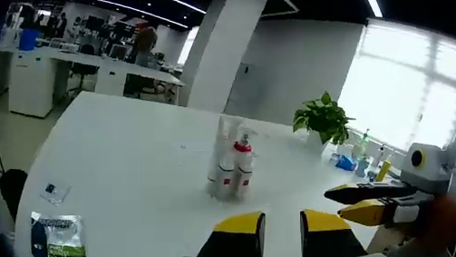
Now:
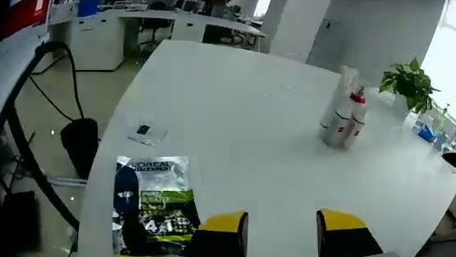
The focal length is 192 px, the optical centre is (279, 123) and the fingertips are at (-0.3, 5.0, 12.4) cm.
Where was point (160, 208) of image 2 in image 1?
out of view
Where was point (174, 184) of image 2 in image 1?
[71, 240]
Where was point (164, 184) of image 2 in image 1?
[64, 240]
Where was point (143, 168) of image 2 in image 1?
[49, 224]
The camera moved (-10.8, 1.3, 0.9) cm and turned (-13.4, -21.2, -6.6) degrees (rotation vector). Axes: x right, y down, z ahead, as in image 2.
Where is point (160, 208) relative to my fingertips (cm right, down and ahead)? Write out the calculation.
In image 1: out of view, so can't triangulate
Estimated depth ≈ 18.7 cm
Right of the camera ≈ -14.7 cm
Down from the camera ≈ 10.4 cm
From the fingertips = (right, down, depth) − fingertips = (-14.7, 10.4, 18.7) − (-0.3, 5.0, 12.4) = (-14.4, 5.4, 6.3) cm
Would closing now pinch that exact spot? no
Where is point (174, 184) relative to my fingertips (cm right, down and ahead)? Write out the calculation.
In image 1: (71, 240)
Lens distortion: too large to triangulate
Estimated depth ≈ 22.6 cm
Right of the camera ≈ -14.5 cm
Down from the camera ≈ 8.3 cm
From the fingertips = (right, down, depth) − fingertips = (-14.5, 8.3, 22.6) − (-0.3, 5.0, 12.4) = (-14.2, 3.3, 10.2) cm
Would closing now pinch that exact spot? no
